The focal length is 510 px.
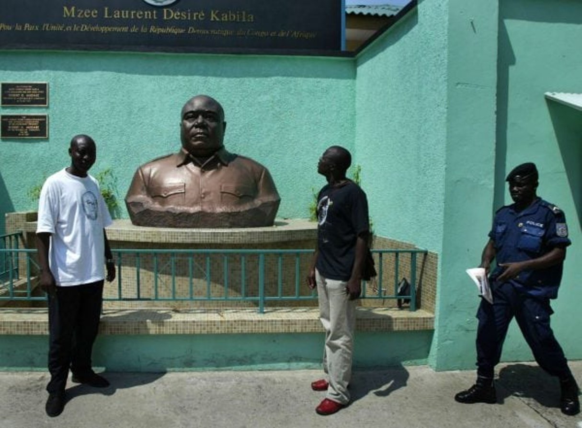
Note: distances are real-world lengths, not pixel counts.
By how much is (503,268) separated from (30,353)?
3.62 m

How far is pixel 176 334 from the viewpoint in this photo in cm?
410

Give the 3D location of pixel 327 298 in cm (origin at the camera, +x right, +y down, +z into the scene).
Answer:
(25, 58, 349)

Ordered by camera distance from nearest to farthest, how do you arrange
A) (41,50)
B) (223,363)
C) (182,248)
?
(223,363) → (182,248) → (41,50)

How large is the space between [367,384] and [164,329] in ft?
5.40

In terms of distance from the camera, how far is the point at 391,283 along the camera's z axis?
212 inches

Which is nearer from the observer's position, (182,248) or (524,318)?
(524,318)

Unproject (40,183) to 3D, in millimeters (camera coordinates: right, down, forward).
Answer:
(-3481, -419, 7141)

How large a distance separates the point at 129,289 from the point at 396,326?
2.75 m

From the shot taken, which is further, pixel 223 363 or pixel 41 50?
pixel 41 50

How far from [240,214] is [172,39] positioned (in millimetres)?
3592

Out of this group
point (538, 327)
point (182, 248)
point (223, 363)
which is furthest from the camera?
point (182, 248)

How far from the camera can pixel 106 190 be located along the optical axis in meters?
7.25

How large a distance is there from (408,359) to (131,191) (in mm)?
3510

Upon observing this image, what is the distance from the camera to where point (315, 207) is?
7379mm

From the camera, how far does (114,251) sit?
14.0ft

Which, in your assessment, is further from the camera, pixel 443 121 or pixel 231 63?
pixel 231 63

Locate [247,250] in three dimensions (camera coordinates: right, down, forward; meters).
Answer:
(-0.37, 0.31, 4.38)

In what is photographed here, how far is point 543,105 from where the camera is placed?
4.38 m

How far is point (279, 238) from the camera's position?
5.25m

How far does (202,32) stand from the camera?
7.66 meters

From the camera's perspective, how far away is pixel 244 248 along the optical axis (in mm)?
5113

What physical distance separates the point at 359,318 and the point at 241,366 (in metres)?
1.04
